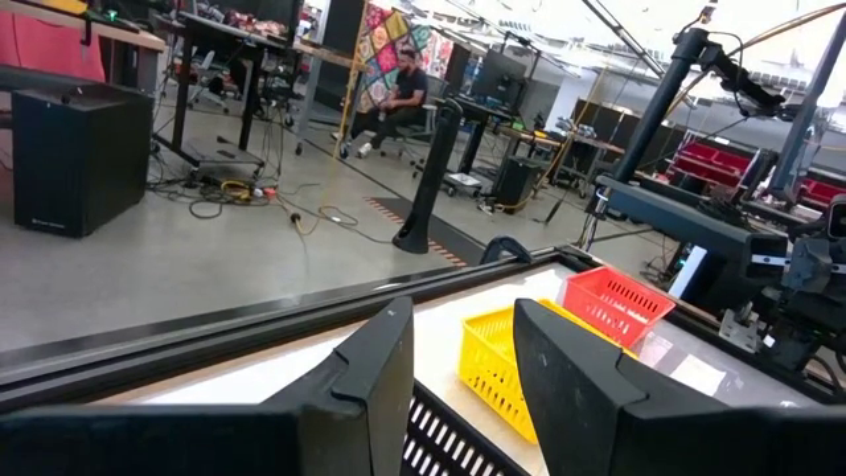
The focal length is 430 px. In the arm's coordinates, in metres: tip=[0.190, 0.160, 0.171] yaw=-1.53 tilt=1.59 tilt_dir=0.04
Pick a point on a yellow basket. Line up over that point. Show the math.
Yellow basket: at (489, 376)
Going straight down, the gripper lands: below the picture
Error right in the picture ≈ 0.089 m
Error up in the picture ≈ 0.202 m
Picture right, in the arm's axes = (cos(yaw), sin(yaw)) = (cos(-1.53), sin(-1.53)) = (0.041, -0.999)
Picture up, in the arm's axes = (-sin(yaw), cos(yaw)) = (0.999, 0.041)
Move = error right × picture right + error up × picture up = 0.089 × (0.041, -0.999) + 0.202 × (0.999, 0.041) = (0.205, -0.081) m
New position = tip + move = (0.190, 0.160) + (0.205, -0.081) = (0.395, 0.079) m
Distance to move = √(0.205² + (-0.081)²) = 0.220 m
Lined up already (within 0.02 m)? 0.220 ≥ 0.02, so no
